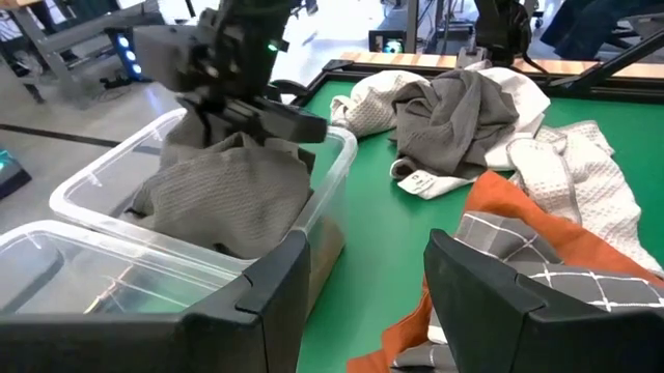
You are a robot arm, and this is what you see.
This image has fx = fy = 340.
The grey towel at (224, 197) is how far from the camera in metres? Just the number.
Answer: 0.26
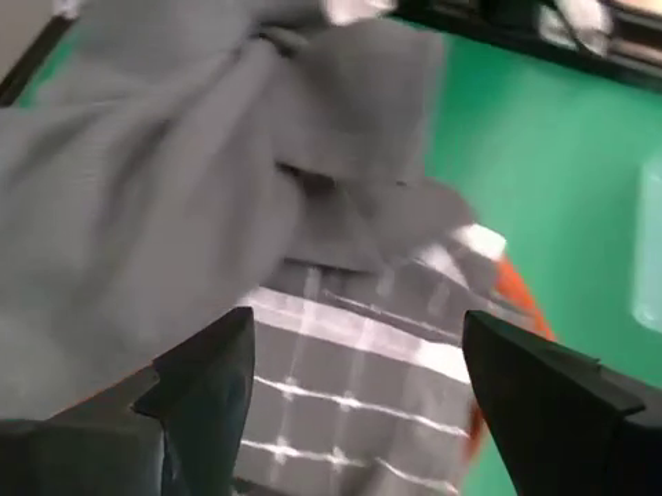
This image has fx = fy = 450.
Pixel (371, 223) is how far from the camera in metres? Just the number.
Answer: 0.26
